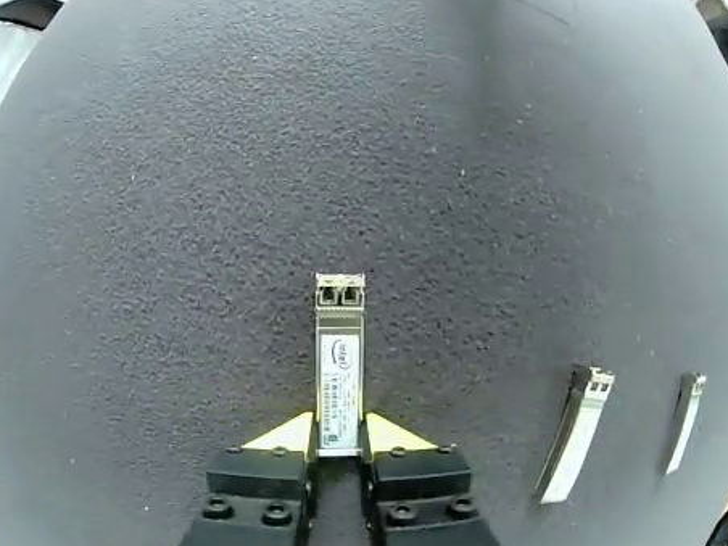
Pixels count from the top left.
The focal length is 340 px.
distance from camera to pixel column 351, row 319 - 9.9 centimeters
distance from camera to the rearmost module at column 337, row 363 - 9.7 centimeters
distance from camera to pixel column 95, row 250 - 9.7 centimeters
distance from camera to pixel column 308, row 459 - 7.2 centimeters
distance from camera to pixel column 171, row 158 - 10.3 centimeters
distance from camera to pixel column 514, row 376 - 10.5 centimeters
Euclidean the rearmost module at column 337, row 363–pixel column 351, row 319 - 1.4 centimeters
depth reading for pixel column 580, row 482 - 10.3 centimeters
